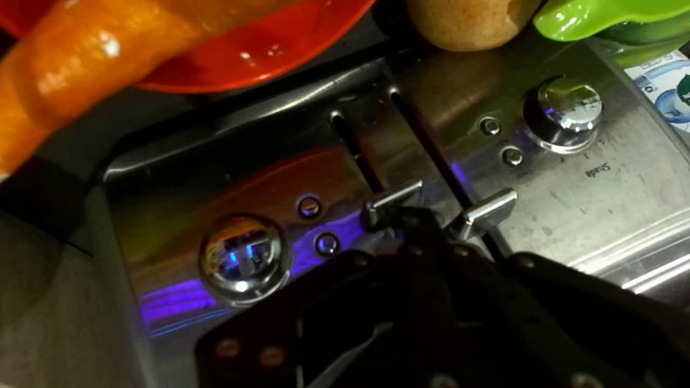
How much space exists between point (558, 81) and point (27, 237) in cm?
28.1

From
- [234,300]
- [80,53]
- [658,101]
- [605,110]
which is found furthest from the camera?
[658,101]

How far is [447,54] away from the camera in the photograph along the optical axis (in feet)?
0.69

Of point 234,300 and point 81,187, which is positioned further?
point 81,187

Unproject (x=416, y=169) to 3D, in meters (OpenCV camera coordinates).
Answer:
(0.033, -0.011, 0.181)

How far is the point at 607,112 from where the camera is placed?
0.20 metres

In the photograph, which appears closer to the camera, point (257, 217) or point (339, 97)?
point (257, 217)

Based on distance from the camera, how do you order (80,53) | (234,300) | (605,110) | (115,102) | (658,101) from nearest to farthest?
(80,53)
(234,300)
(115,102)
(605,110)
(658,101)

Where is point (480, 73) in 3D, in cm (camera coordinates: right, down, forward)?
(7.0, -6.3, 20.5)

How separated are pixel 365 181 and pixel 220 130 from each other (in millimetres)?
72

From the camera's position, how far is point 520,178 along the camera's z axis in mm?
182

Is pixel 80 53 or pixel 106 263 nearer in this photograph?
pixel 80 53

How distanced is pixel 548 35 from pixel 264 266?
16.2 centimetres

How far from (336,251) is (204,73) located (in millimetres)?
84

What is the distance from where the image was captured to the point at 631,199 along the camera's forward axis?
0.18 m

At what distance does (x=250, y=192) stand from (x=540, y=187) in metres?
0.13

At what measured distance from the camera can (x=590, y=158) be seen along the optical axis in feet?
0.62

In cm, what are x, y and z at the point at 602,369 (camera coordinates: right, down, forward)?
(4.7, 3.2, 7.2)

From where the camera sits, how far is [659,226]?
0.592ft

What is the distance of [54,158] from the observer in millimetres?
188

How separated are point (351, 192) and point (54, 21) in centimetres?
11.5

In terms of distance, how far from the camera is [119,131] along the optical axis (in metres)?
0.19

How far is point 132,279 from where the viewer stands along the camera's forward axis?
15.6cm
